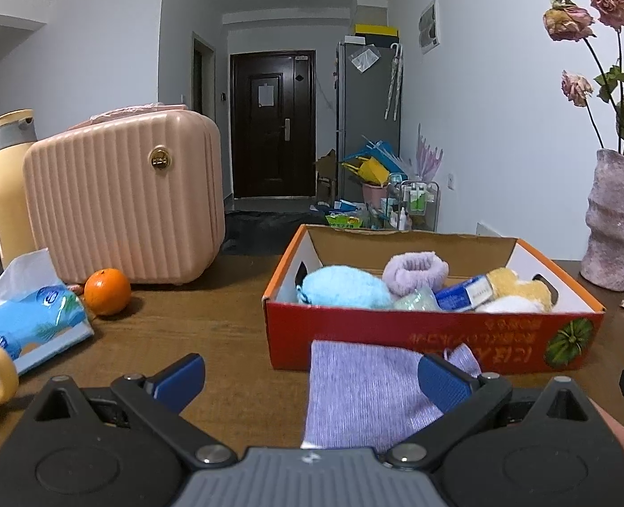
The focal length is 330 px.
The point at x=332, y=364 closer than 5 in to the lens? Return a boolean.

False

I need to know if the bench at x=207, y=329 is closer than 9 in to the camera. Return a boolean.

False

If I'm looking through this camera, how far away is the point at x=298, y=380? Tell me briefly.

Roughly 10.8 in from the viewpoint.

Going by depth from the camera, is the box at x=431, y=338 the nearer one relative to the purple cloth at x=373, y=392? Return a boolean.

False

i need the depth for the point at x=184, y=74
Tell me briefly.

106.9 in from the camera.

